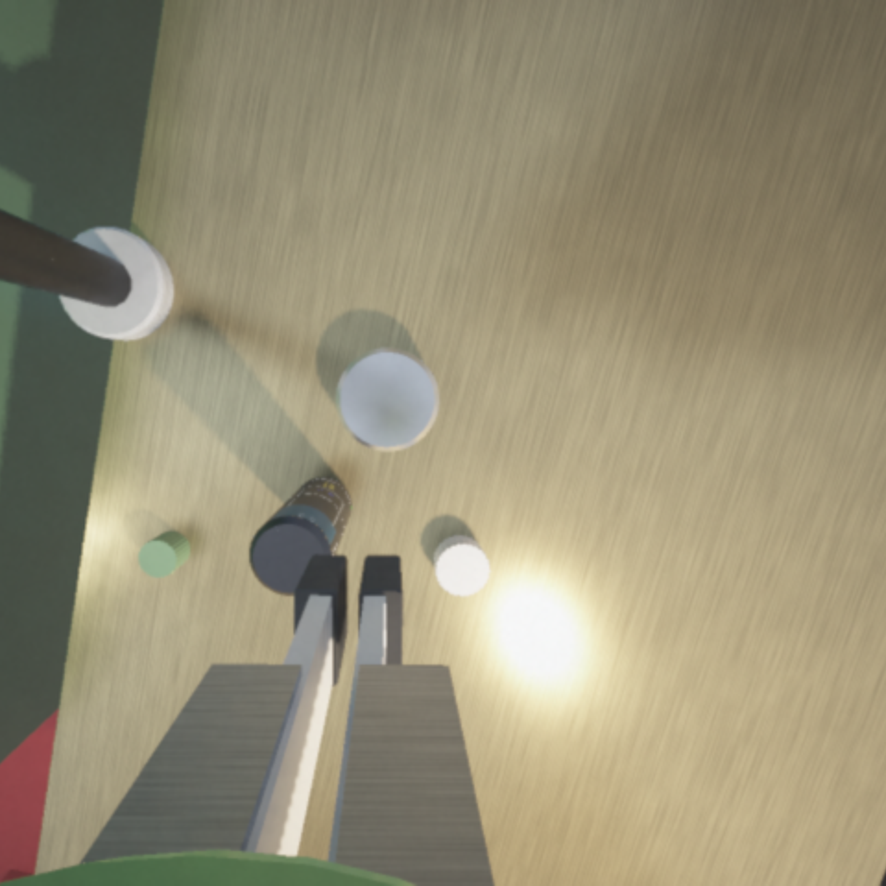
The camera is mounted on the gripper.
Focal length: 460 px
Robot, how far are your fingertips from the can located at (386, 399) in inches?
Answer: 10.0 inches
How far left/right must the TCP travel to sit in line with the cap located at (163, 554) in inches?
Answer: left by 7.5 inches
aligned with the can located at (299, 534) within 1.1 inches?
Answer: no
